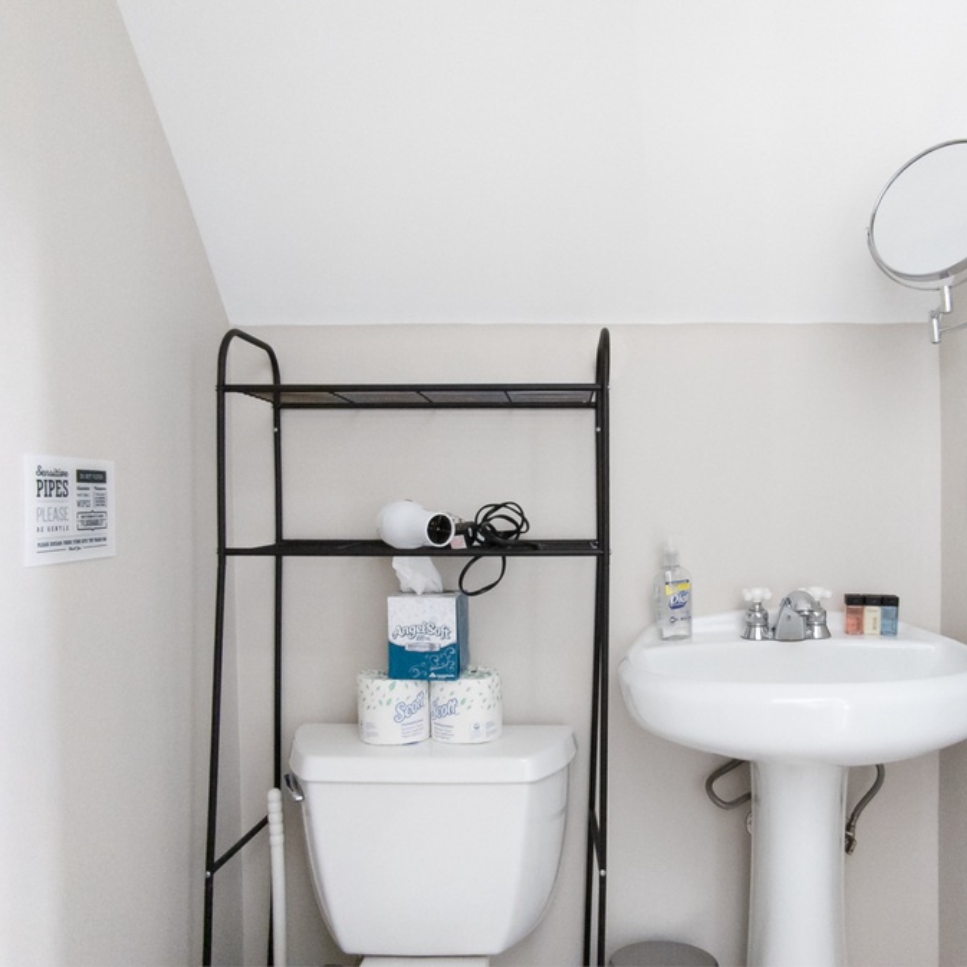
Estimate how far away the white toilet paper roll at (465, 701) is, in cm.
152.1
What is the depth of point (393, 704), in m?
1.513
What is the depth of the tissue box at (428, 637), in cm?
151.8
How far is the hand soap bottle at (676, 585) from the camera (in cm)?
161.1
